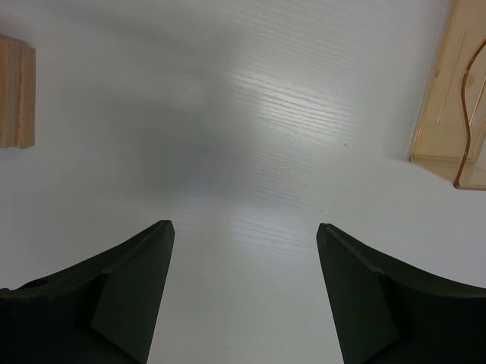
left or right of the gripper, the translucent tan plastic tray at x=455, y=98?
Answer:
right
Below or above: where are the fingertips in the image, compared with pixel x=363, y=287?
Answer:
above
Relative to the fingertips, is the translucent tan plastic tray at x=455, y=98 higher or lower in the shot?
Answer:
higher
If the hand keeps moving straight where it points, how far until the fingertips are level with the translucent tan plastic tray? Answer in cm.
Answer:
14.7
